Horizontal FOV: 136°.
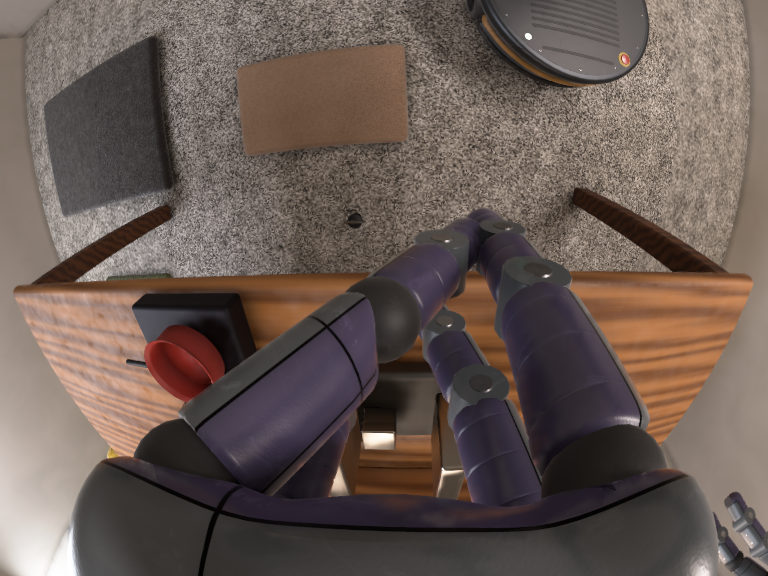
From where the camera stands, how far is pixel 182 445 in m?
0.04

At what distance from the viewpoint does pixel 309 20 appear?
82.9 cm

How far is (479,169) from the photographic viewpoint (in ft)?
3.52

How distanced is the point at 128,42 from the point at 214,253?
1111 millimetres

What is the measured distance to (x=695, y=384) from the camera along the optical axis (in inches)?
19.48

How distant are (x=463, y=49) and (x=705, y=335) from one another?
42.46 inches

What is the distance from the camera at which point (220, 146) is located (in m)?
1.06

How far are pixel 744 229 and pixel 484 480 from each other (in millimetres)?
2118

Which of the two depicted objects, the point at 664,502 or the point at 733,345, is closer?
the point at 664,502

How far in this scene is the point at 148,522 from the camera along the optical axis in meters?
0.02

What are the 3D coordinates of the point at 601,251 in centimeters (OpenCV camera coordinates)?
(94.6, -15.9, 118.2)

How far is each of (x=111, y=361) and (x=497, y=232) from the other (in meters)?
0.82

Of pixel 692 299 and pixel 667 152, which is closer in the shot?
pixel 692 299

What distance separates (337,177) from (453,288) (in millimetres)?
1109

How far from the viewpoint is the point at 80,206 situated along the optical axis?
112.4cm

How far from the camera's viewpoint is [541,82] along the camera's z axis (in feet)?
2.67

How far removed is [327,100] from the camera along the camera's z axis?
937 millimetres

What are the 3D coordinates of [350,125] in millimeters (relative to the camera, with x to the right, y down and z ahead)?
(-111, -540, 978)

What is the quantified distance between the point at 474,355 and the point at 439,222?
1.11 metres

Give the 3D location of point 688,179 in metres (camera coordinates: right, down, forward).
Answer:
(1.408, -0.502, 0.960)

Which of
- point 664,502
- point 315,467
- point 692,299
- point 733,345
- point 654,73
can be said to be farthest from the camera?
point 733,345

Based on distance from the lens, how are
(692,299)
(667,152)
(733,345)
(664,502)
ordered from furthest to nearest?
(733,345)
(667,152)
(692,299)
(664,502)

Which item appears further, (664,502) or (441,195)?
(441,195)
